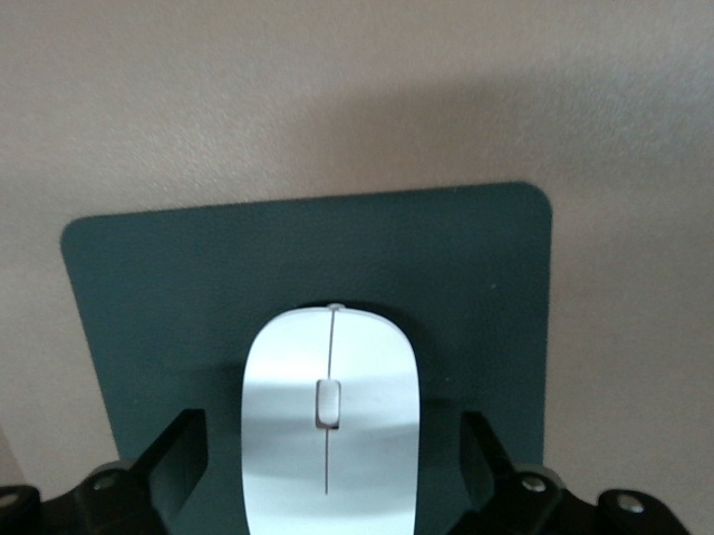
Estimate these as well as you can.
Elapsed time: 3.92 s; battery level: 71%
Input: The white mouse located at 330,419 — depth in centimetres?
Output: around 13 centimeters
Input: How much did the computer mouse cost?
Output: Can't tell from the photo.
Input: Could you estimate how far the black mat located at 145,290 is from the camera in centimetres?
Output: around 15 centimeters
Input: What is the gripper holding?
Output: Nothing, its jaws are open.
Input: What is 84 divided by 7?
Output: It is 12.
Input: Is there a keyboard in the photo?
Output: No, there is no keyboard in view.
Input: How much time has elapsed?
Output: The elapsed time is 3.92 s.
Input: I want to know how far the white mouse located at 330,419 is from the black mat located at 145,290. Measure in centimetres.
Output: around 8 centimeters
